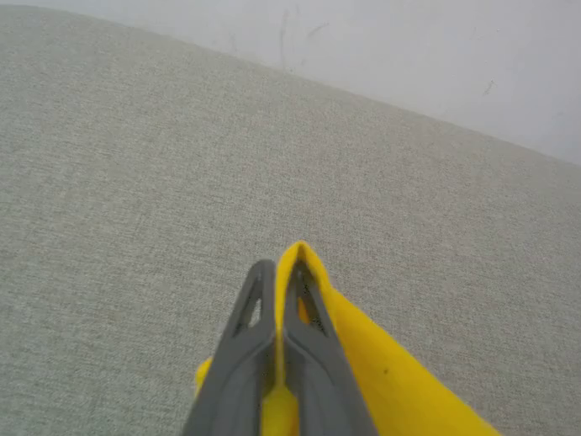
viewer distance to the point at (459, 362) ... 183 millimeters
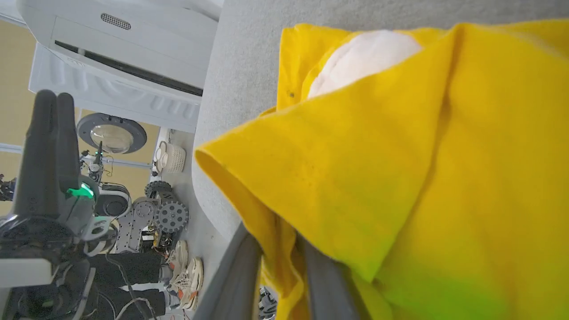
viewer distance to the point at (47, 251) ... 158 millimeters
